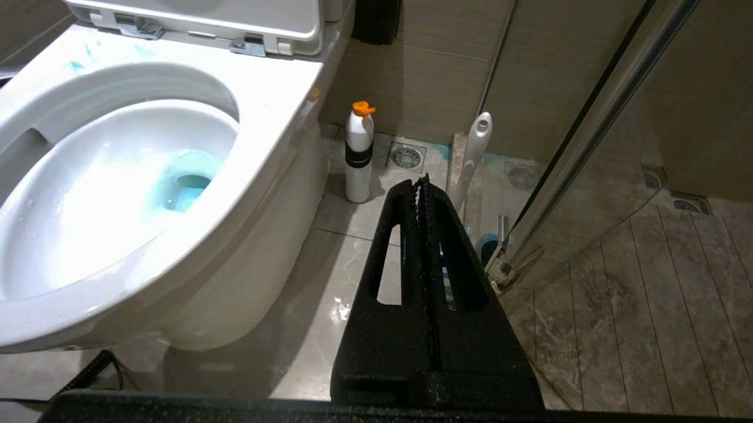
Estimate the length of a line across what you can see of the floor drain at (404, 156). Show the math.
Actual span ≈ 9.6 cm
Edge pixels: (389, 154), (423, 160)
Apparent span = √((423 − 389)² + (160 − 154)²) = 35 px
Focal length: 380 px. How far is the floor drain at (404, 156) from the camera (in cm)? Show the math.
Depth = focal length × actual span / apparent span = 380 × 9.6 / 35 = 104.2 cm
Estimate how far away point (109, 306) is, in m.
0.34
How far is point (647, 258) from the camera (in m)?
0.89
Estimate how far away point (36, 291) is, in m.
0.45
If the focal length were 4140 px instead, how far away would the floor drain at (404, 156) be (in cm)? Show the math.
Depth = focal length × actual span / apparent span = 4140 × 9.6 / 35 = 1135.5 cm
